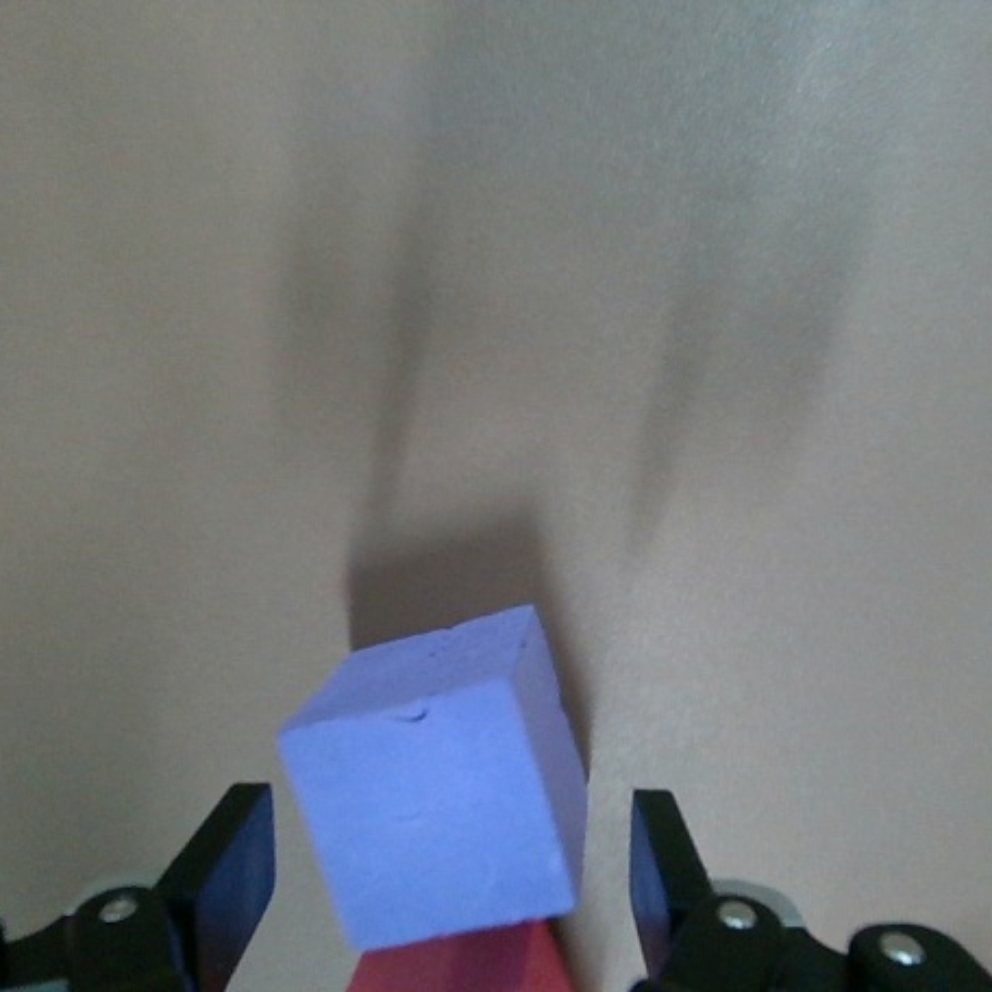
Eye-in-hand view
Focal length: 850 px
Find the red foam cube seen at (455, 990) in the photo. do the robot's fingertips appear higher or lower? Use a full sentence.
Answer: In the photo, the robot's fingertips appear higher than the red foam cube seen at (455, 990).
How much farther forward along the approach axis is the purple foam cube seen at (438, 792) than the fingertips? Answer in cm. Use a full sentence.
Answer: Moving straight along its axis, the tool tip reaches the level of the purple foam cube seen at (438, 792) after 2.8 centimeters.
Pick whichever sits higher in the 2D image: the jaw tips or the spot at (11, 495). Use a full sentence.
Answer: The spot at (11, 495) is higher in the 2D image.
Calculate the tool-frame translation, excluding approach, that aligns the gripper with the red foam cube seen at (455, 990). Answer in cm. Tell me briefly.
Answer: Go 0.4 centimeters to the left and 7.3 centimeters down.
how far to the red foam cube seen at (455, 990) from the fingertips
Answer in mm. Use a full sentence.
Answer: From the fingertips, the distance to the red foam cube seen at (455, 990) comes to 98 millimeters.
